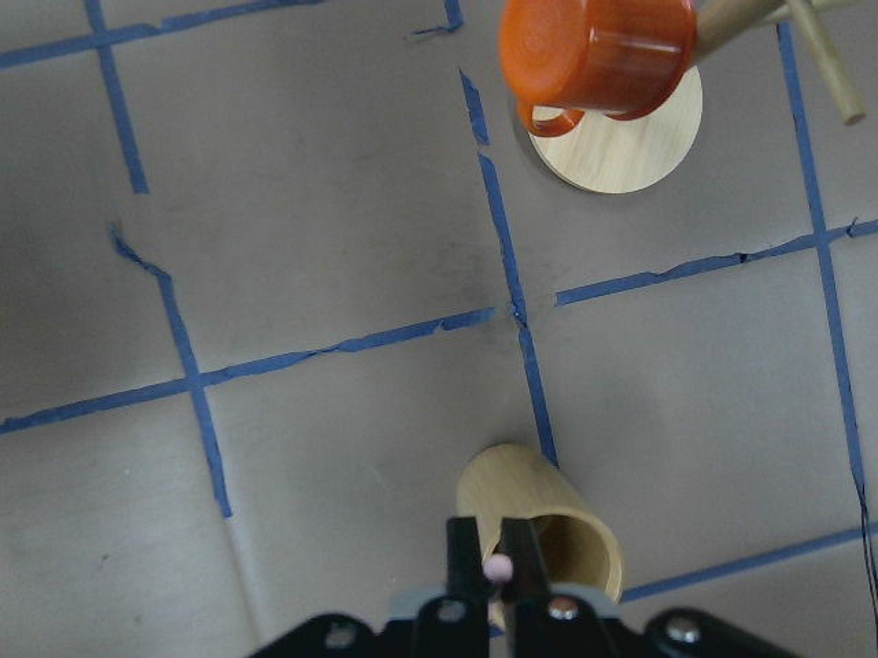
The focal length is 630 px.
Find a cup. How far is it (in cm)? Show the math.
Location: (613, 58)
Opposite edges: (502, 68), (686, 68)
Apparent size = 686 − 502 = 184 px
Real size ≈ 9.0 cm
Distance from the camera = focal length × real size ÷ apparent size = 630 × 9.0 ÷ 184 = 30.8 cm
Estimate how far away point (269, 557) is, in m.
0.461
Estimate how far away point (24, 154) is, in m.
0.422
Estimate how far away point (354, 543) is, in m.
0.466
